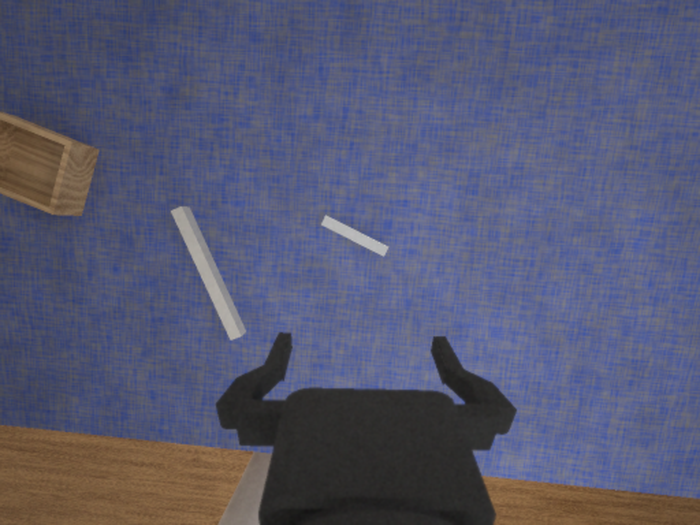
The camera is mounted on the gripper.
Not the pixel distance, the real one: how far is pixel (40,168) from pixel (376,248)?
about 43 cm
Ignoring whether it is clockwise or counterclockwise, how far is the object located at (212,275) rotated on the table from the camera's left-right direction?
about 68°
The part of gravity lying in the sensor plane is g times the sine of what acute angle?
about 7°
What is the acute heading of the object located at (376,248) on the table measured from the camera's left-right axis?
about 27°
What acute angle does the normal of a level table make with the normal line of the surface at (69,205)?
about 90°
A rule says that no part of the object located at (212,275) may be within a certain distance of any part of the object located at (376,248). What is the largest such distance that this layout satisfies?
about 14 cm
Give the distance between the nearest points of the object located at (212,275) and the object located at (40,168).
about 12 cm
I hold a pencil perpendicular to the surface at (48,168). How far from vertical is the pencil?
about 0°
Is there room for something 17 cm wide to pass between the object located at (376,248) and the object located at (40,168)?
yes
